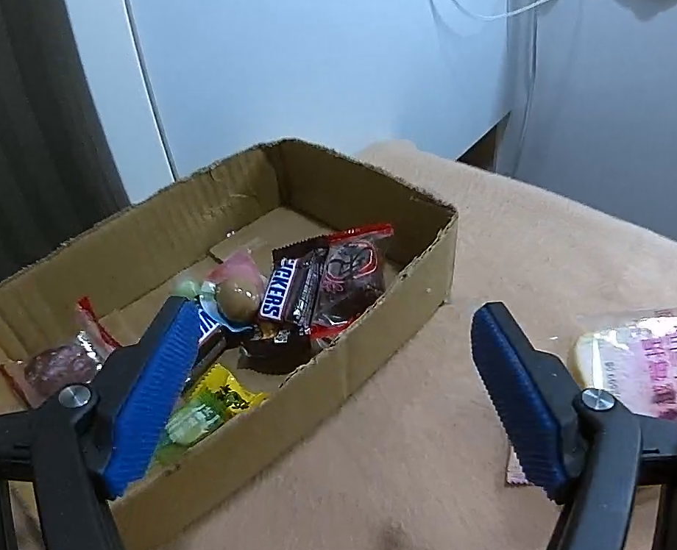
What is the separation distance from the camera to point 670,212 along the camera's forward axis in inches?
24.39

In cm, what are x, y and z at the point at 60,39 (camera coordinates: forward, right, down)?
(20.5, -16.7, -13.2)

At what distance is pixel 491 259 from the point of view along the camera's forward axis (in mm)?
301

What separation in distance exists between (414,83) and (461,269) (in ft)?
0.93

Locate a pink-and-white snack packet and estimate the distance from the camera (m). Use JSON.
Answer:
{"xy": [661, 364], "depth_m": 0.179}

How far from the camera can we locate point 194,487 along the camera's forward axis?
6.60 inches

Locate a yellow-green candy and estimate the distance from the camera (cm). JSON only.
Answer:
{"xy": [212, 404], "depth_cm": 22.6}

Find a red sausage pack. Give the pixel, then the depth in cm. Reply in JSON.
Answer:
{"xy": [57, 364], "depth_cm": 21.6}

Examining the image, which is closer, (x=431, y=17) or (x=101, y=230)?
(x=101, y=230)

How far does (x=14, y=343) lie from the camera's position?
0.24m

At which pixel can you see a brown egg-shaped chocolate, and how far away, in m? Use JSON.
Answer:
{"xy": [239, 298], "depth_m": 0.257}

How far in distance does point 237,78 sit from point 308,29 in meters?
0.08

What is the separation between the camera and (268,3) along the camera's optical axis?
292mm

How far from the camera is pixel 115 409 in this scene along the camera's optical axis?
2.93 inches

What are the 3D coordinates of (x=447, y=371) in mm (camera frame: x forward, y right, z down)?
(245, 60, 55)

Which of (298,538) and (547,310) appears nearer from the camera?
(298,538)

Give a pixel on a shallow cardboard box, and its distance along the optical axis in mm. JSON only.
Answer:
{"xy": [381, 312], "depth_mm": 208}

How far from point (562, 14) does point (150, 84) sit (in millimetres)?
637

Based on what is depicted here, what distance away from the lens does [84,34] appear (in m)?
0.20

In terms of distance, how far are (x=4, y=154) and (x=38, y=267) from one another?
14.5 cm

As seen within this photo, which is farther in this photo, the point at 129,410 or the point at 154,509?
the point at 154,509

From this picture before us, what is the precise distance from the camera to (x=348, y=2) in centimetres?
35.1

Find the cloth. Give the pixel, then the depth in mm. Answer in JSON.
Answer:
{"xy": [477, 496], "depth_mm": 190}
